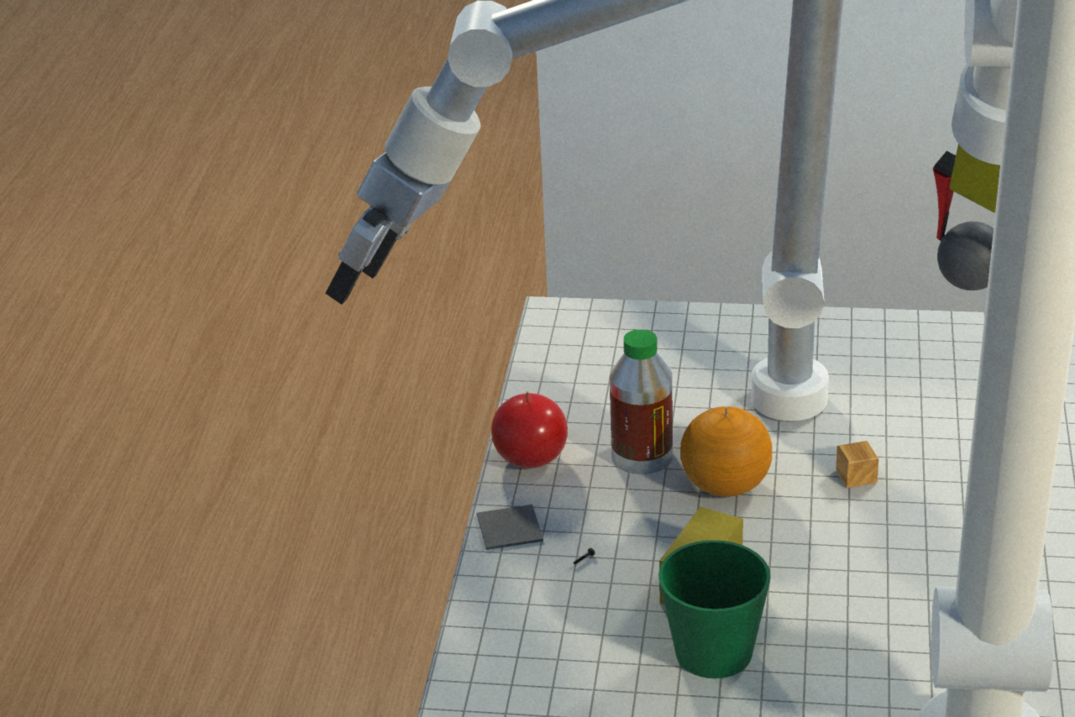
Length of the straight line joining the cup located at (714, 587) and the spot at (86, 682)?

1.49 m

I want to know how far the tile located at (509, 526) is from the camera.

1.84 m

Tell me the distance between the camera and the bottle located at (641, 406).

1.86 m

The spot at (1019, 224) vs the ball located at (967, 255), which is nearer the lens?

the spot at (1019, 224)

